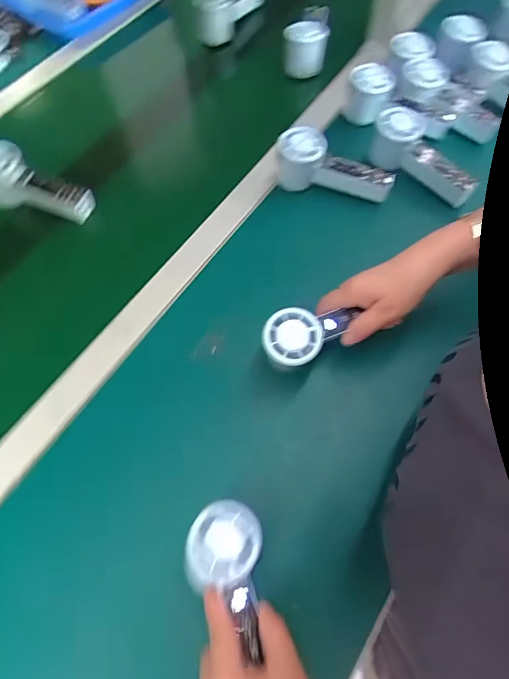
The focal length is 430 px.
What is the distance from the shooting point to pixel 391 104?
637 mm

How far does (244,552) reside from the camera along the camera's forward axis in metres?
0.35

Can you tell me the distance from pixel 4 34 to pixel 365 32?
880 millimetres

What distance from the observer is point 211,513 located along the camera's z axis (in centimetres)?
36.1

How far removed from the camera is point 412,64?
0.64 metres

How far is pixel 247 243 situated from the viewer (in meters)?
0.57

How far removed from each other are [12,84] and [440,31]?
0.71 meters

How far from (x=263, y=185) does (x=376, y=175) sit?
0.15 metres

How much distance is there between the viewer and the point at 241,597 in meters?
0.33

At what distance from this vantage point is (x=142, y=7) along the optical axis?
2.901 feet

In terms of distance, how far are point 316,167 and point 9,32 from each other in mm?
641

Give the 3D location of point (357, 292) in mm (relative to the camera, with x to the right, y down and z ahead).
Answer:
(105, -48, 442)

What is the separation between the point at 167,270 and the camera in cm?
54.2

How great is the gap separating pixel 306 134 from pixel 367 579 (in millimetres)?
527

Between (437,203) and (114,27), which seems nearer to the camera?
(437,203)

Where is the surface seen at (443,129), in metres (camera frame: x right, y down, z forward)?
(0.276, -0.307, 0.634)

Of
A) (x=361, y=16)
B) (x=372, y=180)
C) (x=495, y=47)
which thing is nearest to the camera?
(x=372, y=180)

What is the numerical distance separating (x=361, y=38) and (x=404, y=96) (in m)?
0.71

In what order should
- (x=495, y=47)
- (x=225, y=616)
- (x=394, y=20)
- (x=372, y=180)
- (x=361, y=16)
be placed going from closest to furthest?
(x=225, y=616)
(x=372, y=180)
(x=495, y=47)
(x=394, y=20)
(x=361, y=16)

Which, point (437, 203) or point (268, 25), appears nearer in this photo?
point (437, 203)

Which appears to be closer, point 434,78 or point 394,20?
point 434,78

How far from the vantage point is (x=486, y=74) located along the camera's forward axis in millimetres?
639

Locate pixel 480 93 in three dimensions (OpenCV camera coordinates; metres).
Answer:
(0.335, -0.365, 0.642)
